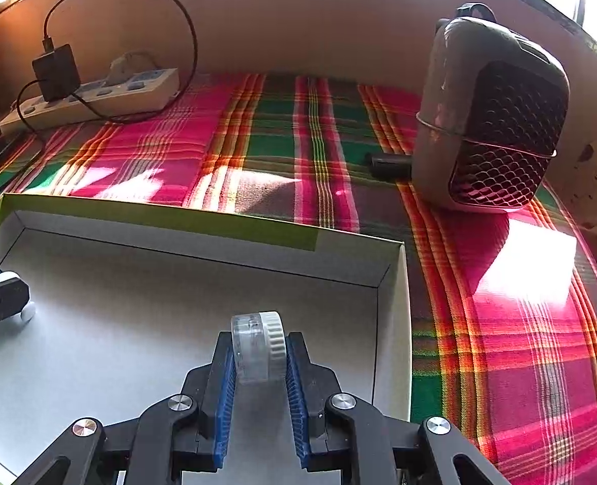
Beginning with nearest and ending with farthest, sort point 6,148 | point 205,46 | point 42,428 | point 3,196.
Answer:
point 42,428, point 3,196, point 6,148, point 205,46

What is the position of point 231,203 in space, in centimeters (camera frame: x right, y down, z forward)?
(-4.1, -2.5, 18.9)

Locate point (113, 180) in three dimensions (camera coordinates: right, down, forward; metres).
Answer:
(-0.135, -0.049, 0.200)

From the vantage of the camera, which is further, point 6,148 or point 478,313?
point 6,148

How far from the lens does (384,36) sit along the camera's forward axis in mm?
317

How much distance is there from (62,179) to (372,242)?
236mm

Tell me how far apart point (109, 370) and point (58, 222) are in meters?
0.10

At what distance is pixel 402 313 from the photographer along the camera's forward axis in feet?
0.36

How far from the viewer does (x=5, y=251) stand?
142 mm

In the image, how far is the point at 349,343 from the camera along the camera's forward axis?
134 millimetres

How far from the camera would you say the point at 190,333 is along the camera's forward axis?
0.425 ft

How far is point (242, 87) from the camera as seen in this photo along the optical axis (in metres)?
0.33

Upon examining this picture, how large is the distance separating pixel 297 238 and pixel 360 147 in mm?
147

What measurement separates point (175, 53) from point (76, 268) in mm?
332

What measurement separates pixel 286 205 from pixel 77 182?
0.538ft

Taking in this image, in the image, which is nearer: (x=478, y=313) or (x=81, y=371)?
(x=81, y=371)

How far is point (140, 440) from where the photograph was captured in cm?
5.4

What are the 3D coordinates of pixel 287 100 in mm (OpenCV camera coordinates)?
(-8, -147, 303)

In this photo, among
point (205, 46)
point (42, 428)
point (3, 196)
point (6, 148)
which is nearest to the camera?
point (42, 428)

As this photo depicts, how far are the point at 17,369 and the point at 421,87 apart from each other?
48.8 cm

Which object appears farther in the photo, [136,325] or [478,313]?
[478,313]

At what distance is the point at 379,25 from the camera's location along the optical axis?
0.31m

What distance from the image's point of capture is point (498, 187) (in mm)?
177
